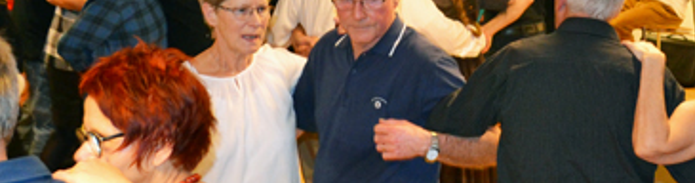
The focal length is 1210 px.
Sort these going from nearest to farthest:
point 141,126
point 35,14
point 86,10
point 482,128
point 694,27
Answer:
point 141,126
point 482,128
point 86,10
point 35,14
point 694,27

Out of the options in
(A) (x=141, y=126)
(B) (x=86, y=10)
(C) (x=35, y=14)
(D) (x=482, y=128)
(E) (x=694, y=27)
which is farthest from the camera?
(E) (x=694, y=27)

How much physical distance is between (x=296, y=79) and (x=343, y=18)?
228 millimetres

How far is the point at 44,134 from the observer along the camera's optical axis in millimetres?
4882

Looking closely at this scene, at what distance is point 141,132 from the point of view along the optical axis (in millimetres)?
2071

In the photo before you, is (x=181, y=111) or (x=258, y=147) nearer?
(x=181, y=111)

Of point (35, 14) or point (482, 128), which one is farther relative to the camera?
point (35, 14)

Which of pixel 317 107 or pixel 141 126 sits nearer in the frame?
pixel 141 126

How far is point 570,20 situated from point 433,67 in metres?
0.52

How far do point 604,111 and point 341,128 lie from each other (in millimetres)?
744

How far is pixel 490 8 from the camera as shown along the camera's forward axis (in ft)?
16.7

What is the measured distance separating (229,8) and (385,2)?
1.26ft

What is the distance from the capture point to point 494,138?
2917 mm

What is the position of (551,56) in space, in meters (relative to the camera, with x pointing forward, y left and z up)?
(2.58, -0.44, 0.08)

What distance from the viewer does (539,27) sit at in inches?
226

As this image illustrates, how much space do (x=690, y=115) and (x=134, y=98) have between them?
3.80 feet

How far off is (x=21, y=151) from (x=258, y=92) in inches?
71.4

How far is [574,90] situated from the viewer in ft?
8.41

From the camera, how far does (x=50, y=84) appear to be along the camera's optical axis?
16.2 feet

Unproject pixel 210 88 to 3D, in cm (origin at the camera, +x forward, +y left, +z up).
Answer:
(299, 33, 1)

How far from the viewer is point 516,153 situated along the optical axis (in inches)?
104

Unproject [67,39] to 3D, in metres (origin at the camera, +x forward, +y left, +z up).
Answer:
(4.14, 0.91, 0.17)

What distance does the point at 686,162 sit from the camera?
8.44 feet
